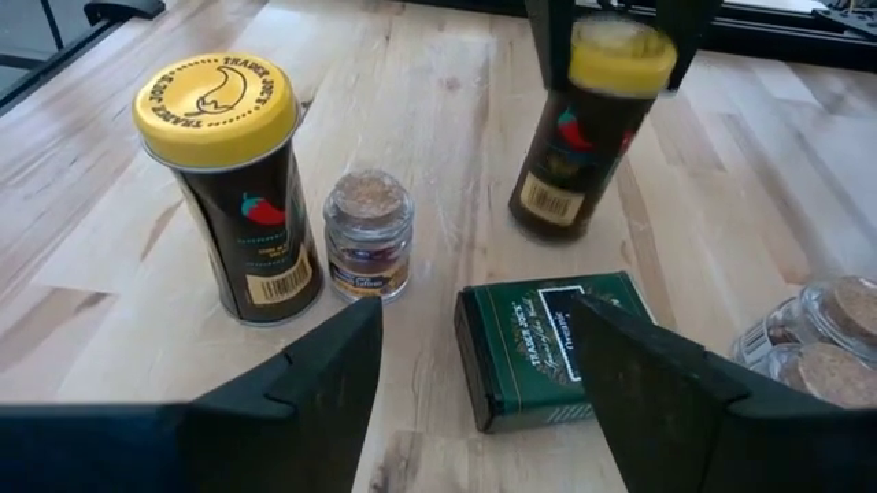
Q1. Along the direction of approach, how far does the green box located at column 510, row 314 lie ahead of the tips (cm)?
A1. about 6.8cm

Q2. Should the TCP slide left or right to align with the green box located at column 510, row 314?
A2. right

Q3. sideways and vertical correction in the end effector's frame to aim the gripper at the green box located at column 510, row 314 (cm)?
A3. right by 2.0cm, down by 3.7cm

